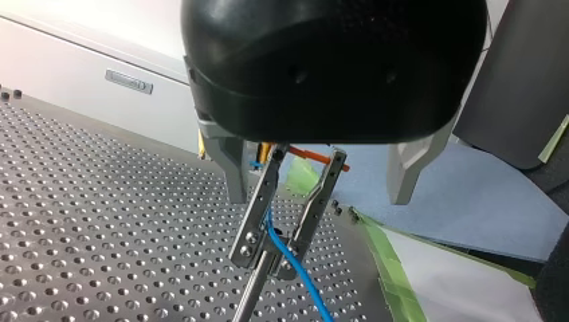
Which one is closer to the lens, the spot at pixel (x=113, y=26) or the slim metal post at (x=247, y=301), in this image?
slim metal post at (x=247, y=301)
Which one is closer to the lens, the spot at pixel (x=175, y=286) or the small dark clip at (x=290, y=243), in this image?
small dark clip at (x=290, y=243)
